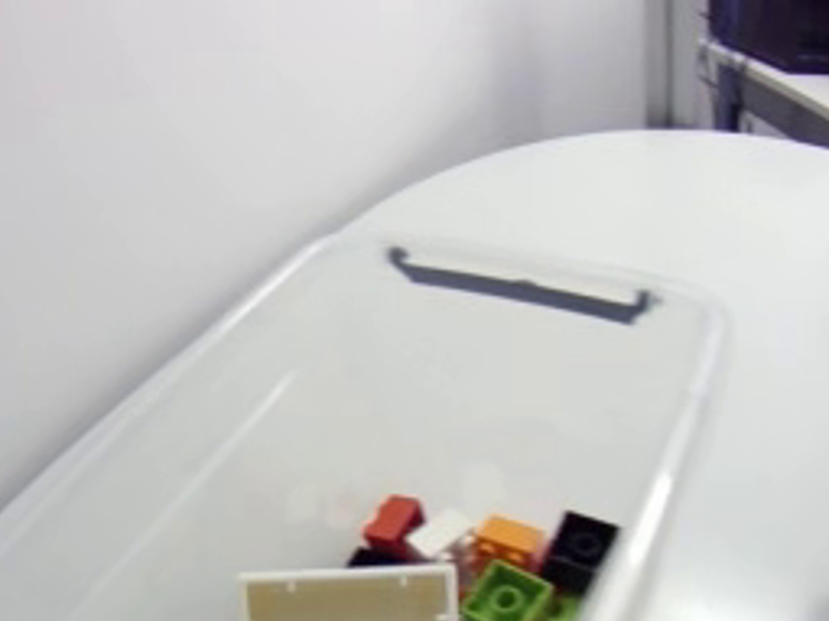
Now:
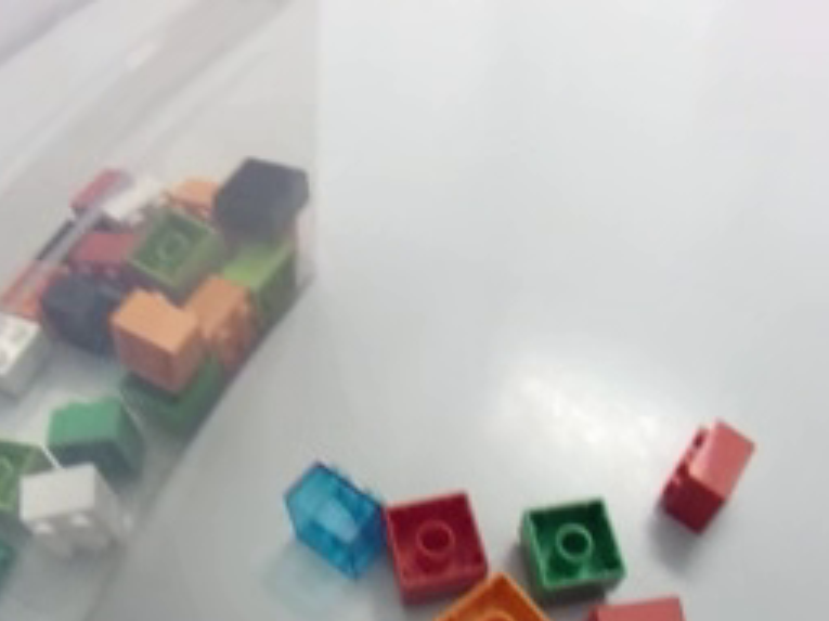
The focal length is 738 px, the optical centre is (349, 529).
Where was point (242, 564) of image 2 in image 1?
out of view
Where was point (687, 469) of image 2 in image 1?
out of view
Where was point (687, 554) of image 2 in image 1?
out of view
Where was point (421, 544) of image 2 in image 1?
out of view
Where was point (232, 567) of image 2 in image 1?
out of view
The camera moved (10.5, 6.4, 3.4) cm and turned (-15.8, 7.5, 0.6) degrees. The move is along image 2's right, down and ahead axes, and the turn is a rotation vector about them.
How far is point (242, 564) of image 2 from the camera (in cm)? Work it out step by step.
In image 1: out of view, so can't triangulate
Depth by eye ≈ 28.7 cm
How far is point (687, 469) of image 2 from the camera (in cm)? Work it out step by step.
In image 1: out of view, so can't triangulate
Depth by eye ≈ 25.7 cm
